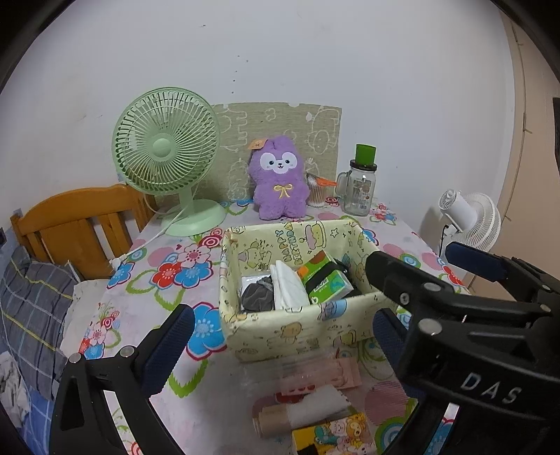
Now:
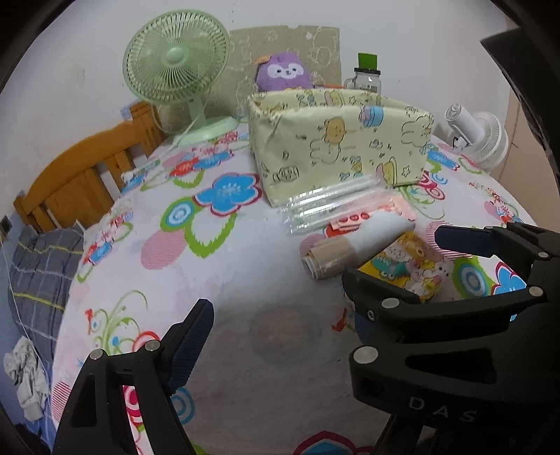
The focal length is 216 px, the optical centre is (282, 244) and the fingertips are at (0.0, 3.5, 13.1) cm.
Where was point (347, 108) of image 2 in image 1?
[307, 311]
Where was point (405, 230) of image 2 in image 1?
[342, 409]
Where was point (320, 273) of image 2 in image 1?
[263, 435]
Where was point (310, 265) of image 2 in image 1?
[256, 428]
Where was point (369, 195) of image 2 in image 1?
[321, 365]
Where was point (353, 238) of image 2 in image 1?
[292, 413]
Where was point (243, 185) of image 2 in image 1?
[216, 325]
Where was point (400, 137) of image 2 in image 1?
[363, 316]
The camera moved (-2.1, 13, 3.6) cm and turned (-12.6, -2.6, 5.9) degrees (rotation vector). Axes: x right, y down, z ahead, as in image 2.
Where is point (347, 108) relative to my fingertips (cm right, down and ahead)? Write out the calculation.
In image 1: (307, 311)
Lens distortion: too large to triangulate
Depth: about 15.0 cm
Right of the camera: about 5.5 cm
Down from the camera: about -11.5 cm
Offset = (right, down, depth) - fingertips = (5.5, -11.5, 15.0) - (0.0, 3.5, 13.1) = (5.5, -15.0, 1.9) cm
Would the fingertips close on that exact spot? no
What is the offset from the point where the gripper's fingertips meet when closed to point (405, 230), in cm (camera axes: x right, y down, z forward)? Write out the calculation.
In image 1: (342, 409)
Lens distortion: too large to triangulate
Depth: about 15.5 cm
Right of the camera: about 10.0 cm
Down from the camera: about -1.1 cm
Offset = (right, down, depth) - fingertips = (10.0, -1.1, 15.5) - (0.0, 3.5, 13.1) = (10.0, -4.6, 2.4) cm
Would the fingertips close on that exact spot? no
